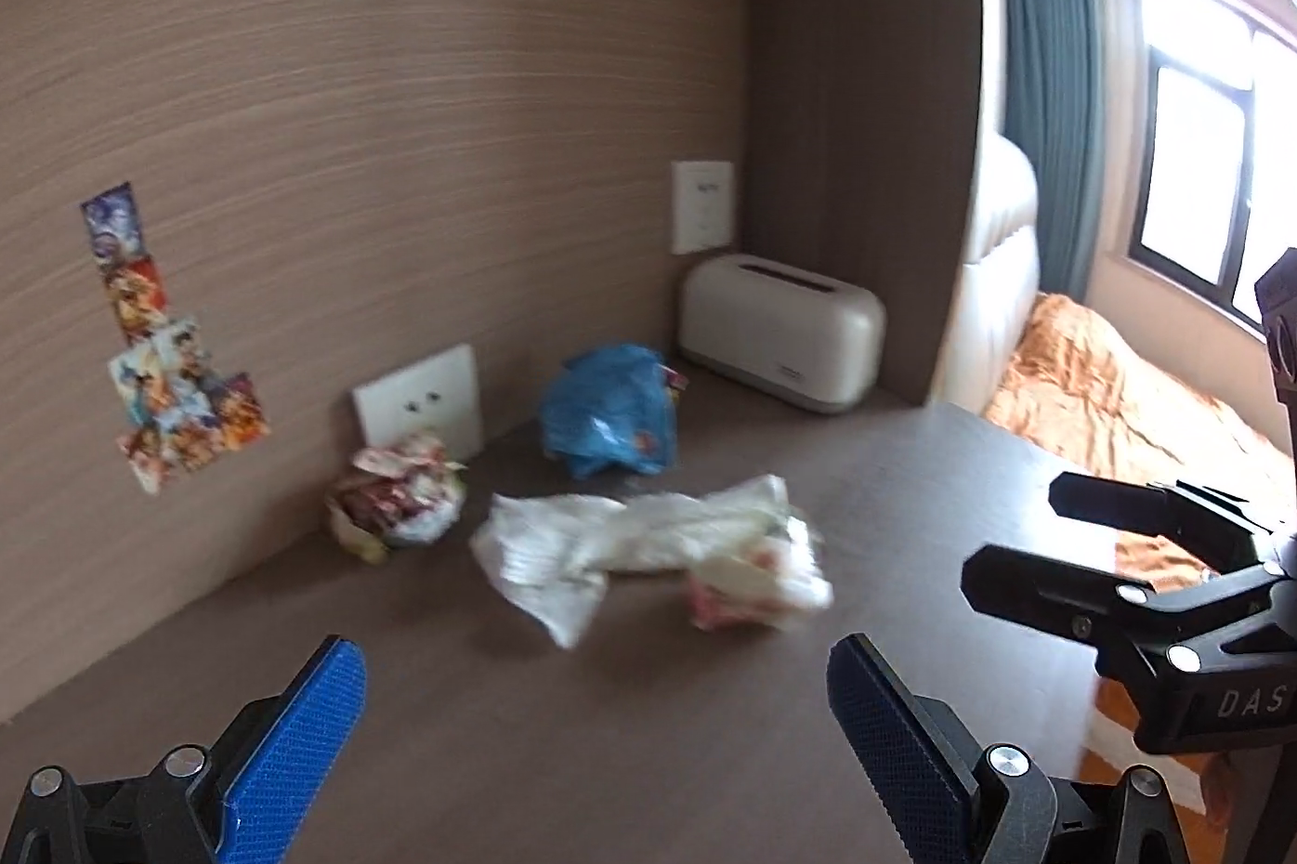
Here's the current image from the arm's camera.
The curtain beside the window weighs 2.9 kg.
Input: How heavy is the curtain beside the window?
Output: 2.9 kg
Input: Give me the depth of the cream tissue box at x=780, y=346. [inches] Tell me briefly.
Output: The depth is 17.1 inches.
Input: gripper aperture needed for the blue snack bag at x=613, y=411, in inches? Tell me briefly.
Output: roughly 3.3 inches
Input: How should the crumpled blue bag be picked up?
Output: Pinch it gently by a loose fold so that it doesn't tear or spill anything inside.
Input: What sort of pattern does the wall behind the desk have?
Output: It has a fine, streaky wood-grain pattern running across it.
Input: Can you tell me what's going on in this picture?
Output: A gripper with blue-padded jaws faces a dark desk littered with crumpled wrappers and white tissue, with a second gripper at the right and a bed by a window beyond.
